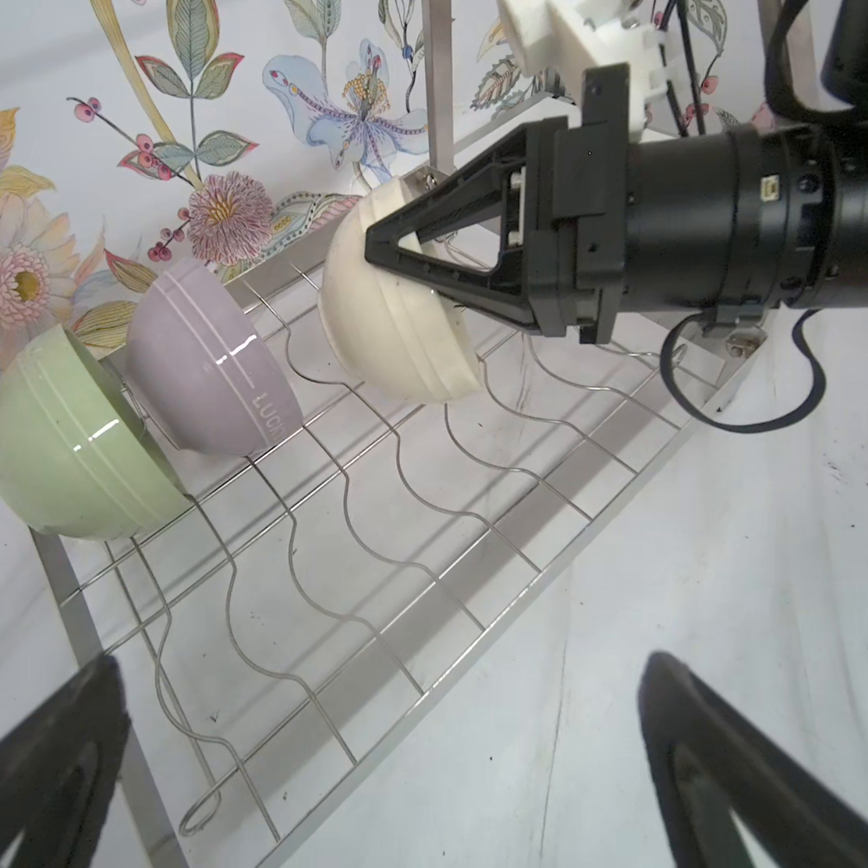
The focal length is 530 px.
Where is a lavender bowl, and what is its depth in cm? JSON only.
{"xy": [206, 375], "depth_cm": 26.3}
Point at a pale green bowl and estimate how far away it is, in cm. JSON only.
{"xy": [81, 472], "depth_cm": 24.0}
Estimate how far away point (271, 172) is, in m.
0.521
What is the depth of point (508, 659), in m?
0.273
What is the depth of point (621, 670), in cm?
26.3
